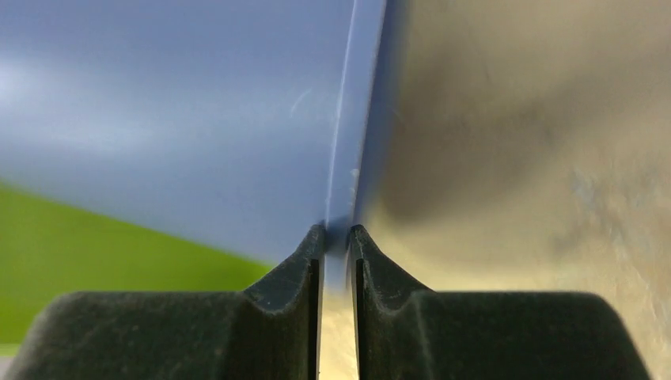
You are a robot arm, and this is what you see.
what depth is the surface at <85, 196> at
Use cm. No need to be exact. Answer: 20 cm.
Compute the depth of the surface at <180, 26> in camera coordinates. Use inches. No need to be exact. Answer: 6 in.
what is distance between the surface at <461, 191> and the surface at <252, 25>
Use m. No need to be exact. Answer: 0.13 m.
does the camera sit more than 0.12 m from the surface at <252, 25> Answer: Yes.
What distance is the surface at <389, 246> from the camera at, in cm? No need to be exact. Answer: 19 cm.
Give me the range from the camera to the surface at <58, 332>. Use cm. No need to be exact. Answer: 3 cm.
